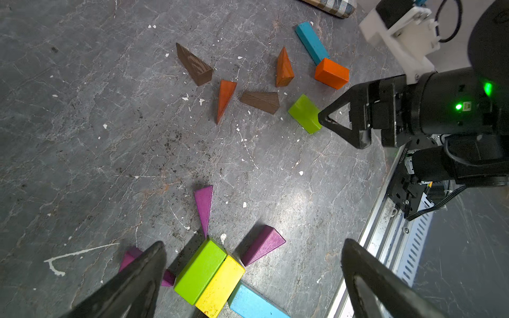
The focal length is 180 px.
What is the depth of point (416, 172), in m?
0.360
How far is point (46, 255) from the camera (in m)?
0.195
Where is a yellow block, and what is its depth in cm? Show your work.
Pixel: (220, 288)
Edge pixels: (210, 281), (230, 294)
Apparent size = √((230 − 210)² + (294 − 281)²) = 24 px
Real size ≈ 2.9 cm
Depth = focal length × real size / apparent size = 180 × 2.9 / 24 = 21.8 cm
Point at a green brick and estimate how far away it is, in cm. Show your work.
Pixel: (195, 276)
Edge pixels: (188, 263), (211, 278)
Apparent size = √((211 − 188)² + (278 − 263)²) = 27 px
Real size ≈ 3.2 cm
Depth = focal length × real size / apparent size = 180 × 3.2 / 27 = 21.3 cm
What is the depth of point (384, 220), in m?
0.338
